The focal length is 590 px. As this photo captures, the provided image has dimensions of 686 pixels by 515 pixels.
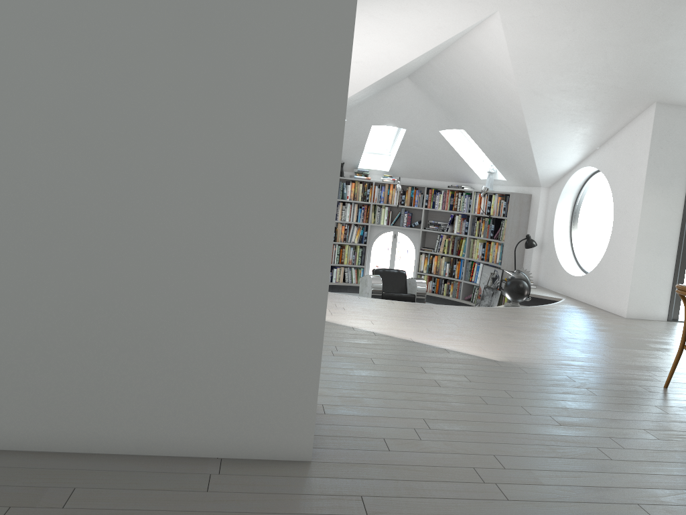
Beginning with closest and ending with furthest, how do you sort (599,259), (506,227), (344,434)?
1. (344,434)
2. (506,227)
3. (599,259)

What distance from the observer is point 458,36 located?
19.8ft

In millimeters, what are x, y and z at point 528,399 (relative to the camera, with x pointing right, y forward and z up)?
(1106, 3531, -949)

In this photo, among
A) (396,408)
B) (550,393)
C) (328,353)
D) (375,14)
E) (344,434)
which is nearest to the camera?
(344,434)

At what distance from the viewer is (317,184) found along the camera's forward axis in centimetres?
234

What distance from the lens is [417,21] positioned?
5513 mm

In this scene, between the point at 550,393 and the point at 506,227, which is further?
the point at 506,227

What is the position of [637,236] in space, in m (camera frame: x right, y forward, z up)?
(3.34, 6.74, 0.04)

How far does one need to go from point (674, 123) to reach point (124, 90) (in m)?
6.41

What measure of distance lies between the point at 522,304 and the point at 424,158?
3353mm

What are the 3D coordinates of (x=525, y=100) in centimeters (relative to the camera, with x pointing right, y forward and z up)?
(206, 670, 157)

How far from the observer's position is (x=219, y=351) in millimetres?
2354

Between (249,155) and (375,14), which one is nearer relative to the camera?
(249,155)

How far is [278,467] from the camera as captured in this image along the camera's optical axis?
2.37 meters

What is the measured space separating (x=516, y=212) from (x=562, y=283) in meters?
1.40

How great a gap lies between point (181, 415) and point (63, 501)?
51 centimetres

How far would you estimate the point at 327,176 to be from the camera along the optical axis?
235 centimetres

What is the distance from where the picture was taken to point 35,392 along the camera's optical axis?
7.47 ft

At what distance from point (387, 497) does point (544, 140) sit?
20.5 ft

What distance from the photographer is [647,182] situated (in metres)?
6.69

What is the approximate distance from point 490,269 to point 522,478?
7.20 m

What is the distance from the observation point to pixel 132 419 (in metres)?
2.34

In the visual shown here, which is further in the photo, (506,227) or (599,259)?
(599,259)
